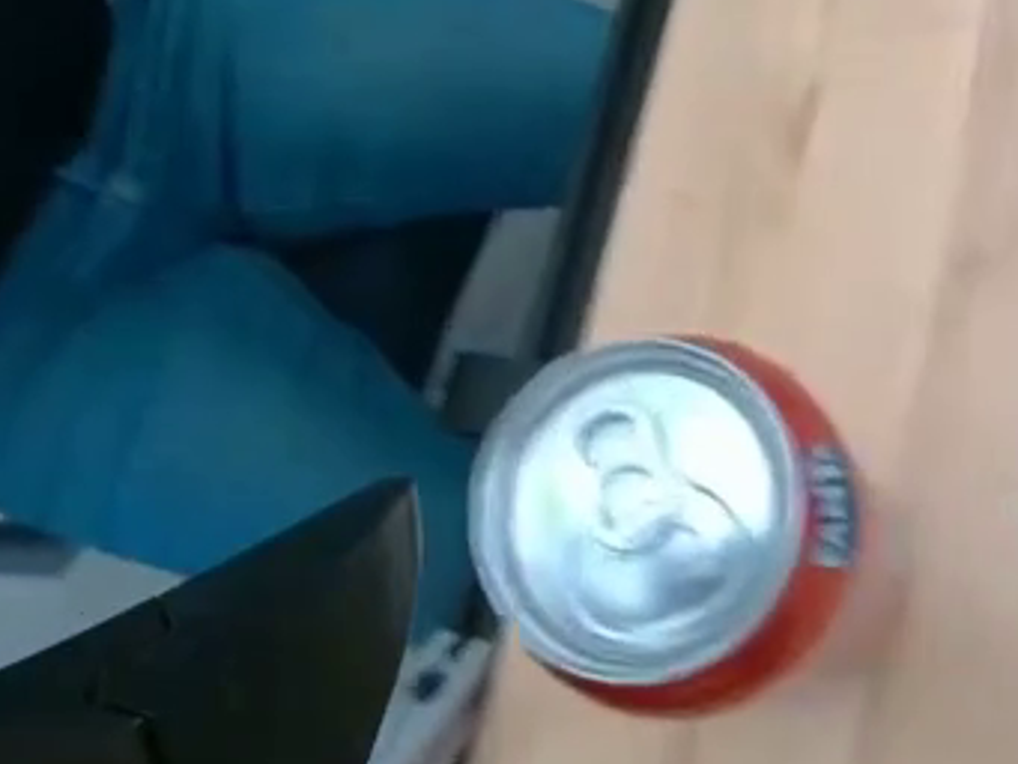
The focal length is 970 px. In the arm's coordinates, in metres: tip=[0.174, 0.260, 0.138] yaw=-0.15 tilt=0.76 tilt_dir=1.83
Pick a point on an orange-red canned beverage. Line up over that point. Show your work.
Orange-red canned beverage: pixel (673, 532)
Where the gripper would land: (806, 544)
Offset right in the picture ≈ -0.020 m
Offset up in the picture ≈ 0.003 m
Picture right, in the arm's axes = (cos(yaw), sin(yaw)) = (cos(-0.15), sin(-0.15)) = (0.989, -0.149)
Picture up, in the arm's axes = (-sin(yaw), cos(yaw)) = (0.149, 0.989)
Move = offset right · picture right + offset up · picture up = -0.020 · (0.989, -0.149) + 0.003 · (0.149, 0.989) = (-0.019, 0.006) m
New position = tip + move = (0.174, 0.260) + (-0.019, 0.006) = (0.155, 0.266) m
Distance to move = √((-0.019)² + 0.006²) = 0.01992 m
Lined up before the move (within 0.02 m)? 0.01992 < 0.02, so yes
